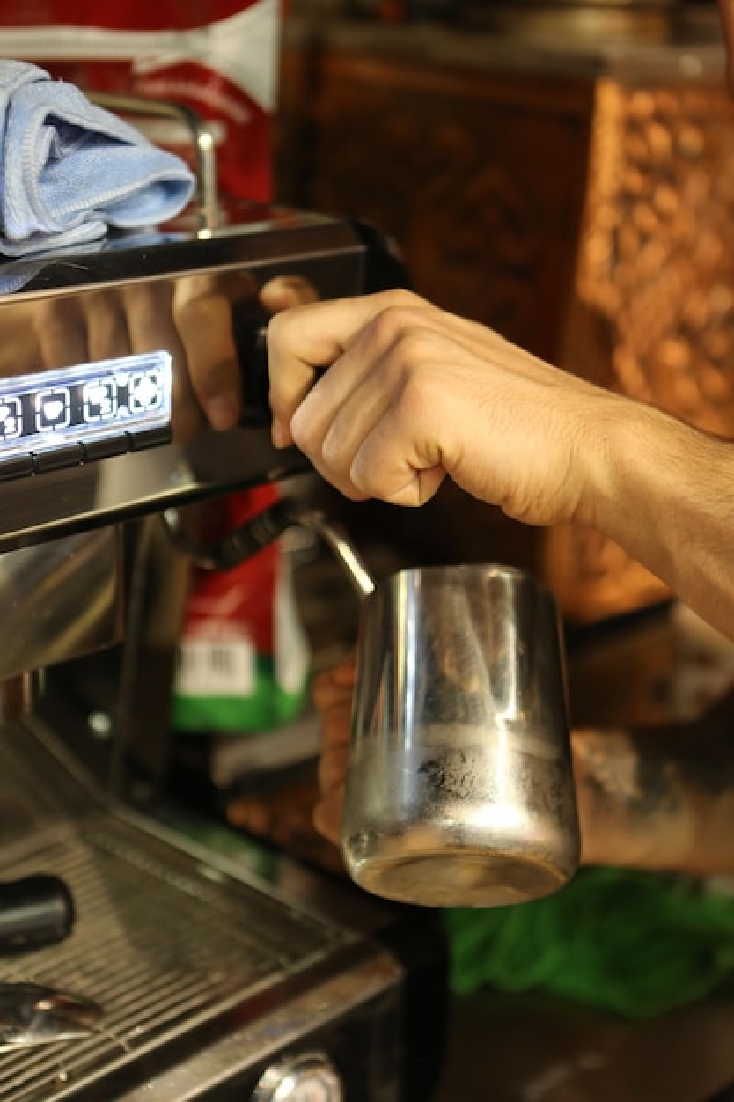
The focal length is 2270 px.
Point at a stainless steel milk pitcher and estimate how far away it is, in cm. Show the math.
Location: (462, 742)
Edges: (458, 565), (462, 903)
Span in pixels = sqrt((462 - 458)^2 + (903 - 565)^2) = 338 px
Actual span: about 11.5 cm
Depth = focal length * actual span / span in pixels = 2270 * 11.5 / 338 = 77.2 cm
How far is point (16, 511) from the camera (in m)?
0.760
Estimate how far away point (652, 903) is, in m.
1.062
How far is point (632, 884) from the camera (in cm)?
107.1
